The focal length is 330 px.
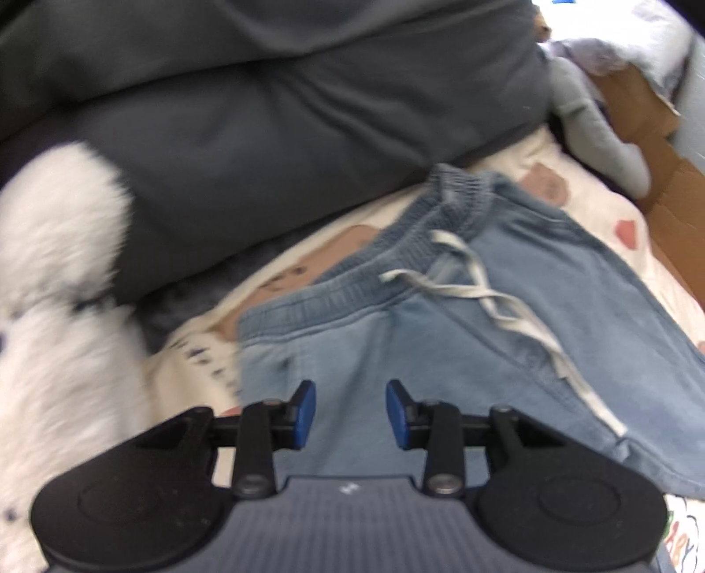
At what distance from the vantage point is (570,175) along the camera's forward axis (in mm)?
377

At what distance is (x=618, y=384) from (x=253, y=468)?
1.213 ft

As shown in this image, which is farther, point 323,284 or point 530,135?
point 530,135

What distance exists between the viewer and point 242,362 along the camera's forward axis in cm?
24.2

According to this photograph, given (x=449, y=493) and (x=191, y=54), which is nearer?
(x=449, y=493)

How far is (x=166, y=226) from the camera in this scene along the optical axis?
0.264 m

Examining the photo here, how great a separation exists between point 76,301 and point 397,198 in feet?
1.172

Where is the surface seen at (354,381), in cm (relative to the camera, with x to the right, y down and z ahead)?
(0.6, 5.6, 25.6)

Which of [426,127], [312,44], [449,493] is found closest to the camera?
[449,493]

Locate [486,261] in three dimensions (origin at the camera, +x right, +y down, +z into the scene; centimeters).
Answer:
(15.0, -5.4, 32.8)

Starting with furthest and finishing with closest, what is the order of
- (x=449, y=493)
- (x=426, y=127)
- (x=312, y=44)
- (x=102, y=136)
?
(x=426, y=127), (x=312, y=44), (x=102, y=136), (x=449, y=493)

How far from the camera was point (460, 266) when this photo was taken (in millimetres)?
314

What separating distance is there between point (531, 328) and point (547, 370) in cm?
4.2

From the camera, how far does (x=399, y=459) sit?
0.742 feet

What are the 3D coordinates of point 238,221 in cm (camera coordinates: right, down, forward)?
(-10.8, -9.0, 30.4)

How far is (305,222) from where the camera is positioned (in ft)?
1.156

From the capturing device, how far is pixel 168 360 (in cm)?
26.0

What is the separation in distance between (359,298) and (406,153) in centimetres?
20.5

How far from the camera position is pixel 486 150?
1.306 feet

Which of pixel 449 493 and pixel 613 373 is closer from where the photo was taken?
pixel 449 493

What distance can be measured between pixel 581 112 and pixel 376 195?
0.388m

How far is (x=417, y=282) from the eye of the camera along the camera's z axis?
0.982 feet

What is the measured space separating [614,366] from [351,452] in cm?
29.7
